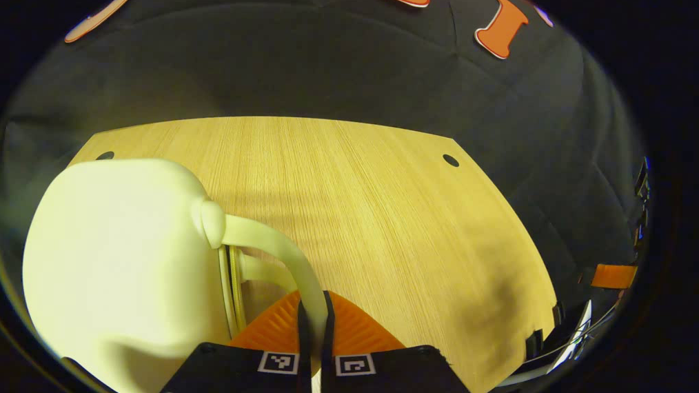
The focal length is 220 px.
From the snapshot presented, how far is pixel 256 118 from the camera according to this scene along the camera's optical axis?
47.4 centimetres

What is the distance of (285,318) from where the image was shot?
0.093 meters

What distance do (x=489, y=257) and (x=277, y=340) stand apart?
414 millimetres

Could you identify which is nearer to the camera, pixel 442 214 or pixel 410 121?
pixel 442 214

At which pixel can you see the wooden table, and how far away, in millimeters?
(373, 194), 379 millimeters

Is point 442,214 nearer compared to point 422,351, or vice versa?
point 422,351

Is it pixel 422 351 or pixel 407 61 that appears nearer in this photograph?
pixel 422 351

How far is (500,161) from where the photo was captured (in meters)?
0.788

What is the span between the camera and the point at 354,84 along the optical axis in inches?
17.33

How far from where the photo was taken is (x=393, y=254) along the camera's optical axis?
294 mm

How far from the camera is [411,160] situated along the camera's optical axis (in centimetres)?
51.0

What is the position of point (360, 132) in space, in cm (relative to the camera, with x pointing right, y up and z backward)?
(3.2, 18.2, -53.6)

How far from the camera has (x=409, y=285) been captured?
26.3cm

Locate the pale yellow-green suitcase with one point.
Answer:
(118, 263)

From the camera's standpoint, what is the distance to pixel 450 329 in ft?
0.743

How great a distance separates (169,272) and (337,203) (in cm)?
28.1

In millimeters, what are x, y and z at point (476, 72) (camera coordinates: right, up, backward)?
(373, 389, -448)

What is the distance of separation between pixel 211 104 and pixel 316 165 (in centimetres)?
28.9

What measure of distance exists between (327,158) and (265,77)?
0.236m
